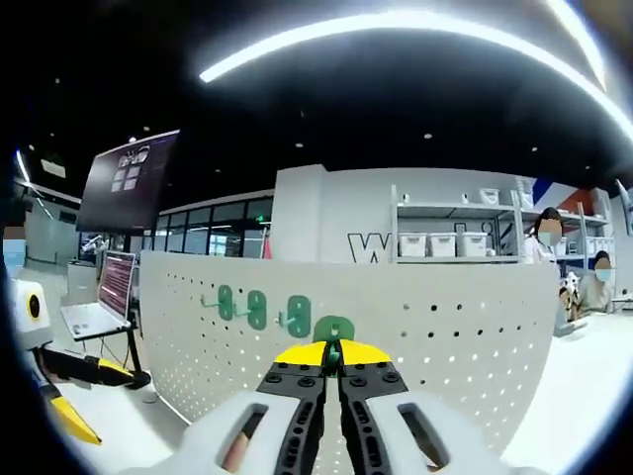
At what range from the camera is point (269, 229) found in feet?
10.578

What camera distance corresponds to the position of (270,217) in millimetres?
3544

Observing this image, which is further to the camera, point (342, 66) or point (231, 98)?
point (231, 98)

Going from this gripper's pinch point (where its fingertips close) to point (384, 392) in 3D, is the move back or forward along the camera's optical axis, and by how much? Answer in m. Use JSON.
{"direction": "back", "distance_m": 0.071}

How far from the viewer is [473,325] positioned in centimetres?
15.1

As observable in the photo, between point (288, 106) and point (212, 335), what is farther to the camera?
point (288, 106)

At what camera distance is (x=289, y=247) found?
2.753 metres

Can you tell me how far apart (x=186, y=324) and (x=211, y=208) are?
4.566m

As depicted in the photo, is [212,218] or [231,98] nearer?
[231,98]

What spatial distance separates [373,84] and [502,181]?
2328mm

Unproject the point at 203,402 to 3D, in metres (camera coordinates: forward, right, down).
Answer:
(0.231, -0.214, 0.271)

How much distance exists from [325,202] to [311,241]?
66.0cm

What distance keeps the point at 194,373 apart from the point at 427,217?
262.6cm

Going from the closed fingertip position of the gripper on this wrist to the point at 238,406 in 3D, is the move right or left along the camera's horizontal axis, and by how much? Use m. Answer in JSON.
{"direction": "left", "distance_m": 0.039}

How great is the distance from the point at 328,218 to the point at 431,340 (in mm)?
2781

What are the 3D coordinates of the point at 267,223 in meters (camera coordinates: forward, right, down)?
(3.471, -1.045, -0.355)

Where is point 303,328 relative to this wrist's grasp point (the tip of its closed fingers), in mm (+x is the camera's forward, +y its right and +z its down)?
(70, -37, 29)

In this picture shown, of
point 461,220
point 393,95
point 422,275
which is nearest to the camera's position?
point 422,275

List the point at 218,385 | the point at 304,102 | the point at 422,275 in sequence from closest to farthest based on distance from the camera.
the point at 422,275 < the point at 218,385 < the point at 304,102

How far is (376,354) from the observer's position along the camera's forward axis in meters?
0.089

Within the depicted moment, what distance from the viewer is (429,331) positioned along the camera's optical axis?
16.3 centimetres

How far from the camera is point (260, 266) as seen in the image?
0.220 meters

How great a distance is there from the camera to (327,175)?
3031 millimetres

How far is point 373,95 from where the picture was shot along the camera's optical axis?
1.661 m

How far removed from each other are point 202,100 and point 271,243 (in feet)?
6.892

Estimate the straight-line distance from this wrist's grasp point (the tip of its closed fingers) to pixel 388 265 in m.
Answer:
0.078

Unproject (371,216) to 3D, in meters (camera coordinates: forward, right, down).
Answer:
(2.741, 0.569, -0.368)
